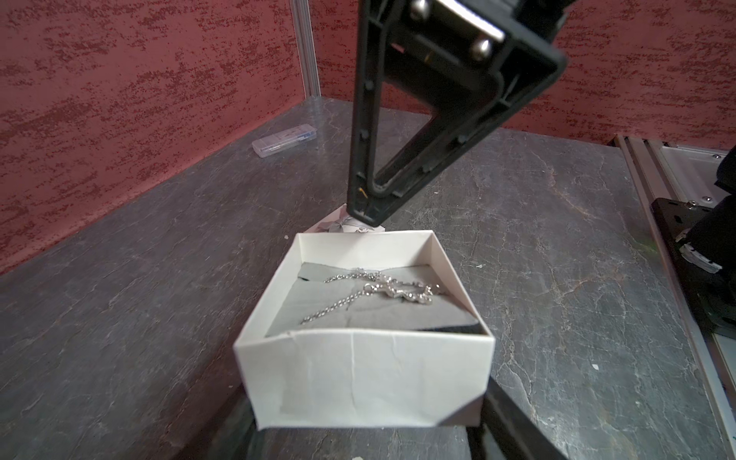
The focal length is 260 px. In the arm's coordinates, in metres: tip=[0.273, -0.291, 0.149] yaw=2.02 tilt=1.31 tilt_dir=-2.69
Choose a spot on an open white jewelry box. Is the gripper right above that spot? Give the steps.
Open white jewelry box: pixel (358, 378)
Going straight down, the gripper lands at: (365, 374)
Gap right in the image ≈ -0.001 m
Gap up in the image ≈ -0.011 m
Image right, in the arm's axes = (cos(yaw), sin(yaw)) = (cos(2.02), sin(2.02)) = (-0.434, 0.901)
Image up, in the arm's axes = (-sin(yaw), cos(yaw)) = (-0.901, -0.434)
Move = gap right × image right + gap up × image up = -0.001 × (-0.434, 0.901) + (-0.011) × (-0.901, -0.434) = (0.010, 0.004) m
Goal = tip + move = (0.273, -0.291) + (0.010, 0.004) = (0.283, -0.287) m
Length of the move = √(0.010² + 0.004²) = 0.011 m
Lined up (within 0.02 m)? 0.011 < 0.02, so yes
